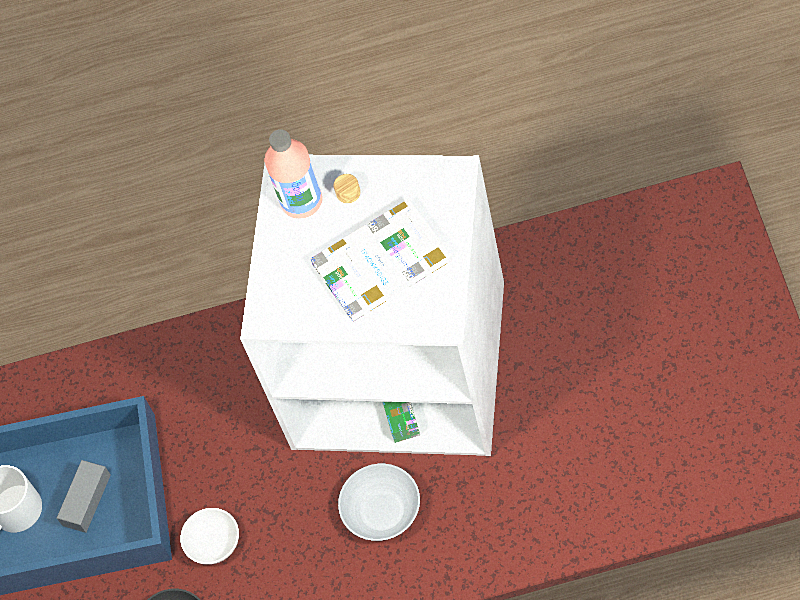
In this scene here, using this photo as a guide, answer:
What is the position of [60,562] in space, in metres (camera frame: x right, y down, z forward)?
(-0.533, 0.412, 3.304)

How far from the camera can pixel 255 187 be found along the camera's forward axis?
473.1 centimetres

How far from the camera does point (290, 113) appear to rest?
15.778 ft

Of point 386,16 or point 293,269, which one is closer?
point 293,269

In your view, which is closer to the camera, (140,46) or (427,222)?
(427,222)

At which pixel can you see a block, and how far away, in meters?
(83, 496), 3.389 meters

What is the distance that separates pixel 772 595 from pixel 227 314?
130.4cm

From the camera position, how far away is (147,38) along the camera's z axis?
4960 mm

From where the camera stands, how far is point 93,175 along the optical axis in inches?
189.17

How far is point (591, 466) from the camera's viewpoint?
3.34 meters

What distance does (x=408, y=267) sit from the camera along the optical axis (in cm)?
305.4

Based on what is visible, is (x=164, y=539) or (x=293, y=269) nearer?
(x=293, y=269)

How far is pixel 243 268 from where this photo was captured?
4639 mm

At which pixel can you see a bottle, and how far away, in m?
[292,176], 3.033 m

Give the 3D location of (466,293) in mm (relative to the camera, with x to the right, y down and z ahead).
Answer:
(96, -9, 3043)

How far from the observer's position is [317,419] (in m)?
3.43

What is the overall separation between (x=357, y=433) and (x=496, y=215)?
1.30 meters

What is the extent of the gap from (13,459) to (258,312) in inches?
25.16

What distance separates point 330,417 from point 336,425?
0.02 meters
